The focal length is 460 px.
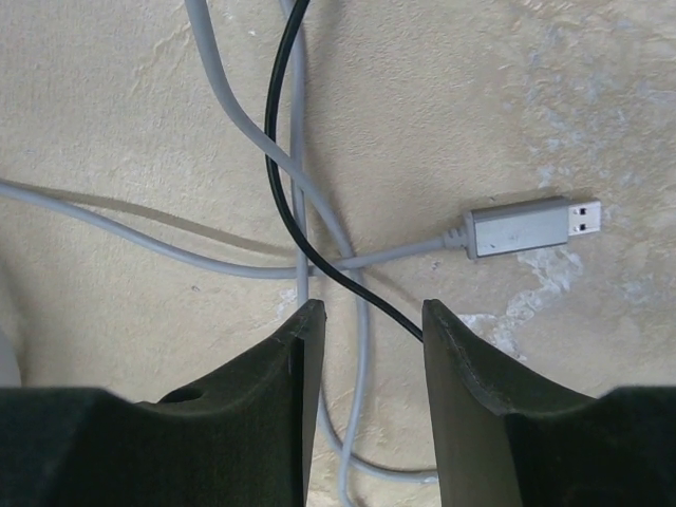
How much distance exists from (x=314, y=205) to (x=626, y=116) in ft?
0.36

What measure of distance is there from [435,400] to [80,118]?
143 millimetres

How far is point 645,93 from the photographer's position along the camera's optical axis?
0.459 ft

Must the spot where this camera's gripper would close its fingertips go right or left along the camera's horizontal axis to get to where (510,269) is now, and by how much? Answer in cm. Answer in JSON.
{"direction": "right", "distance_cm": 5.4}

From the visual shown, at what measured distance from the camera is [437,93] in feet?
0.48

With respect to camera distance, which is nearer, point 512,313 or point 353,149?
point 353,149

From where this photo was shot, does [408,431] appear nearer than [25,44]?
No

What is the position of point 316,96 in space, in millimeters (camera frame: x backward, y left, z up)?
(-149, 7, 50)

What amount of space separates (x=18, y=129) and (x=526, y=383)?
0.17m

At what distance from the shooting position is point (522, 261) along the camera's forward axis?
0.17 metres

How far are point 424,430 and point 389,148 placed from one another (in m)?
0.13

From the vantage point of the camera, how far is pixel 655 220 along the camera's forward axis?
0.16m

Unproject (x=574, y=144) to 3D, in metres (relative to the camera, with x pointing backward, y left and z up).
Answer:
(-0.148, -0.080, 0.037)

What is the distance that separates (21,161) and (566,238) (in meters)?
0.19

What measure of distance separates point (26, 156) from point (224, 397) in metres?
0.14

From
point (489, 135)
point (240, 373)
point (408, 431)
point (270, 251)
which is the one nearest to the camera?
point (240, 373)

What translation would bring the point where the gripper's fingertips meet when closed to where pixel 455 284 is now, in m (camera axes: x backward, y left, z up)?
(-0.024, -0.034, 0.006)

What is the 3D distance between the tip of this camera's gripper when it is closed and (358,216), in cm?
3.5

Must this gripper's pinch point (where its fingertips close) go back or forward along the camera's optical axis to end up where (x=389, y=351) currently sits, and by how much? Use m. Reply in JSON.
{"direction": "forward", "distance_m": 0.039}

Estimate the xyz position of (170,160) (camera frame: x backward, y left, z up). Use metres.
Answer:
(-0.162, 0.056, 0.032)

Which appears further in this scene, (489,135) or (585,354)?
(585,354)

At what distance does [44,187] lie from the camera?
16.9 centimetres

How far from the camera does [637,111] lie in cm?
14.2

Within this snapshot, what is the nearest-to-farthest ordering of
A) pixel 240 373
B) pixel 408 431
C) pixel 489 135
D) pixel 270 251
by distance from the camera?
pixel 240 373
pixel 489 135
pixel 270 251
pixel 408 431

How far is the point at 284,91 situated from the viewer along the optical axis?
0.15m

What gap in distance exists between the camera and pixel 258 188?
0.536ft

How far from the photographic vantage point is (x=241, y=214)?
16.8 cm
